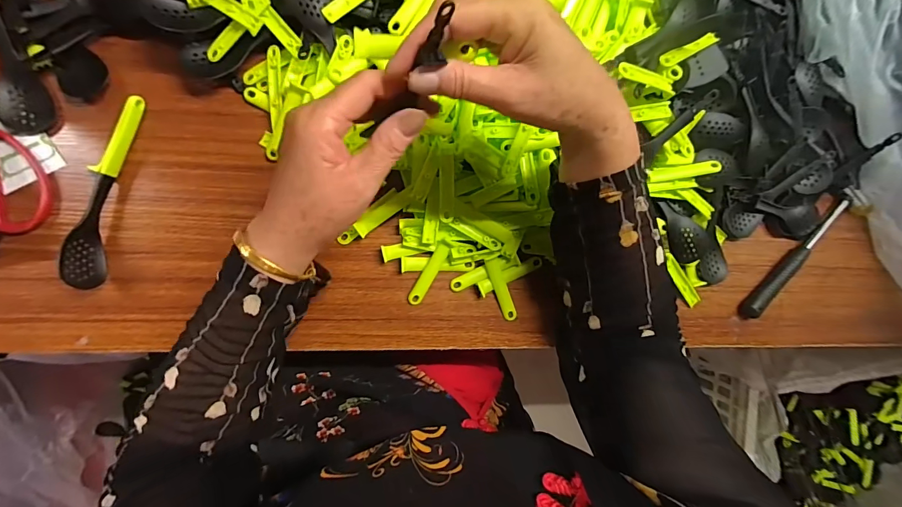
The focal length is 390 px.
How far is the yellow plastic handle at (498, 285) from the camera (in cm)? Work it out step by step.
Opposite edges: (490, 259), (511, 320)
True span ≈ 6.8 cm
Span in pixels = sqrt((511 - 490)^2 + (320 - 259)^2) = 65 px
Distance = focal length * true span / span in pixels = 390 * 6.8 / 65 = 40.8 cm
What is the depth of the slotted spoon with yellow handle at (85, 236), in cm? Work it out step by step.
Opposite edges: (128, 96), (84, 289)
True span ≈ 17.5 cm
Span in pixels = sqrt((128 - 84)^2 + (289 - 96)^2) = 198 px
Distance = focal length * true span / span in pixels = 390 * 17.5 / 198 = 34.5 cm
